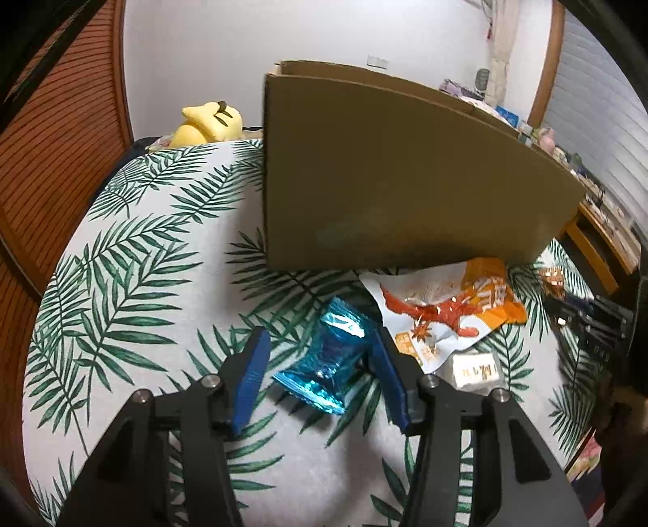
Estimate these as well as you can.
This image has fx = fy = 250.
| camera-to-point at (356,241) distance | 0.156 m |
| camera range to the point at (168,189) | 0.224 m |
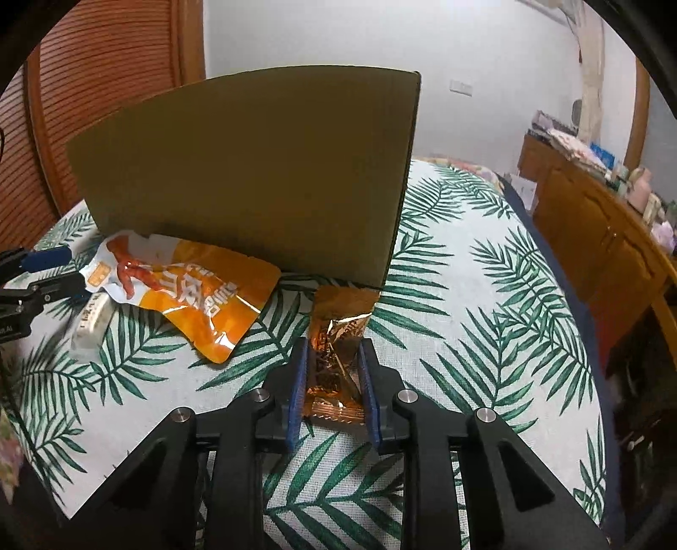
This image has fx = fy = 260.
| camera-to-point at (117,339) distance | 0.125 m |
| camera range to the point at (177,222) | 0.162 m |
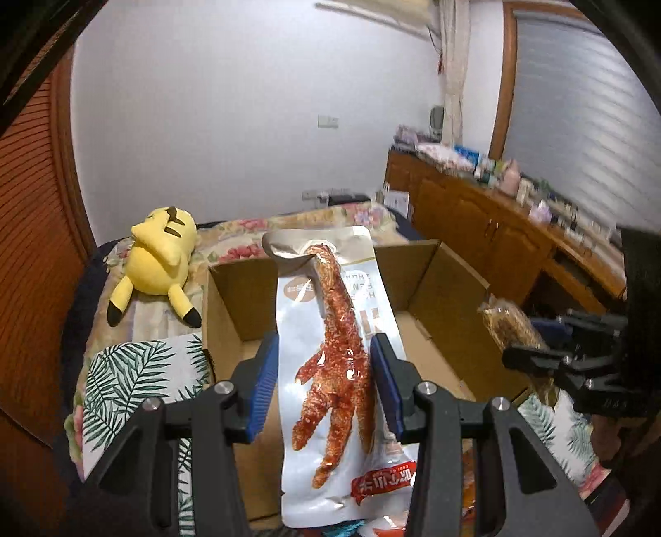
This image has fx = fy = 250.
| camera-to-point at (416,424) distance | 0.066 m |
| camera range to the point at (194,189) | 1.620 m |
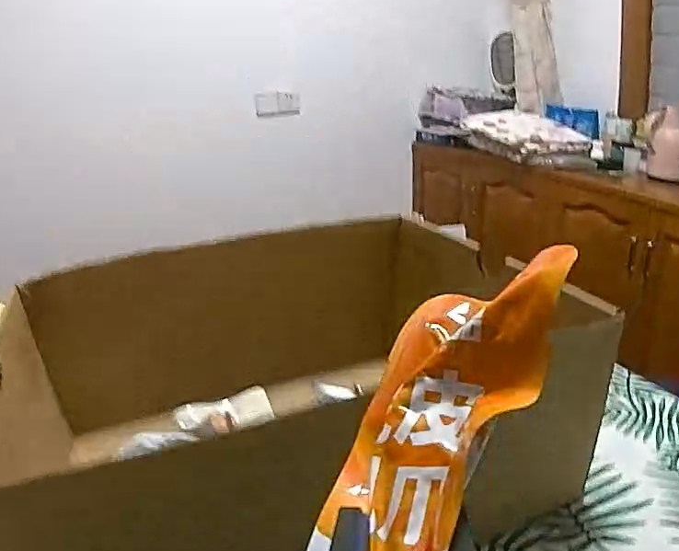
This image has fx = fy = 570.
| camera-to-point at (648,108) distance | 1.804 m |
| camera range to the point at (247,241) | 0.416 m |
